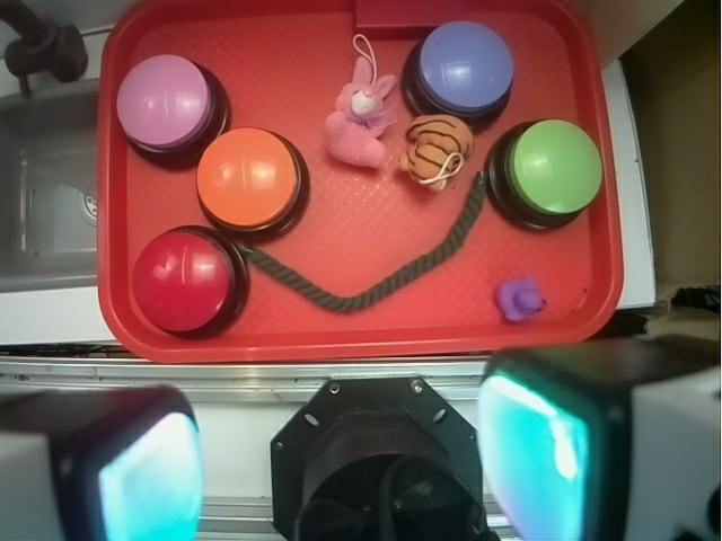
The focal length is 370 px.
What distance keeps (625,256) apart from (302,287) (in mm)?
272

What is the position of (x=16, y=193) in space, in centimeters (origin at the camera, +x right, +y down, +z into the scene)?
(-27.3, -6.9, 28.7)

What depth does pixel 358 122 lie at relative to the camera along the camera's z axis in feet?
0.884

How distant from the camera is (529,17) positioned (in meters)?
0.305

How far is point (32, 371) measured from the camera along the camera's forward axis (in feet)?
0.924

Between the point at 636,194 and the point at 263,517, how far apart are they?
1.340 ft

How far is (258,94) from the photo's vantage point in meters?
0.295

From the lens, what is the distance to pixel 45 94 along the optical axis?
290 mm

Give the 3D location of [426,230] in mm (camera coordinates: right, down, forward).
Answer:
(67, -36, 295)

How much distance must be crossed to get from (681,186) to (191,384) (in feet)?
1.396

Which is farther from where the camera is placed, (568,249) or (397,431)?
(568,249)

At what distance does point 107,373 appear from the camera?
0.281 metres

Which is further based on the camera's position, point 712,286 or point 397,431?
point 712,286

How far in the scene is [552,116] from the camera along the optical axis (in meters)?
0.302

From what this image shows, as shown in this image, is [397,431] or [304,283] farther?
[304,283]

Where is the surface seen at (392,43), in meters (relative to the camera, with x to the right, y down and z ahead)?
(0.041, -0.193, 0.300)

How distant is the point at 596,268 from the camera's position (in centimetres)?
29.5

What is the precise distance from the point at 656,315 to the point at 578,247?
9.0cm

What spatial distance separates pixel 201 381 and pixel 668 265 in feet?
1.298

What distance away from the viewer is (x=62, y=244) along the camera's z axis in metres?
0.286

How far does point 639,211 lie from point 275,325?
1.056ft
